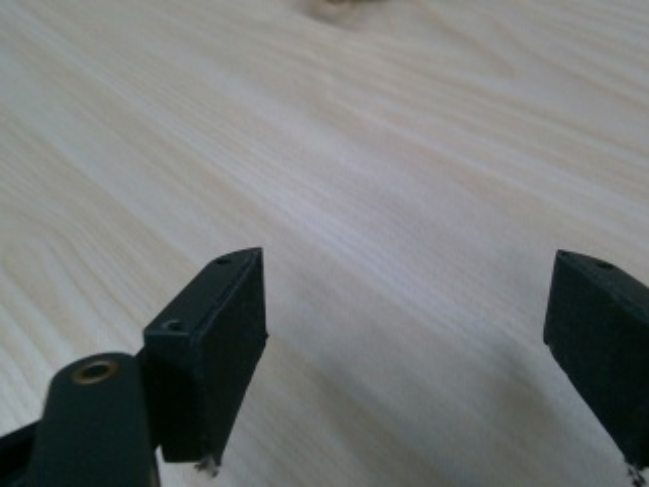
how much farther pixel [122, 203] is than pixel [199, 455] (cm)	9
viewer distance to pixel [386, 287] (cm)	13
nearest to cam (pixel [110, 100]|pixel [532, 191])	pixel [532, 191]
pixel [426, 65] depth value (cm)	17
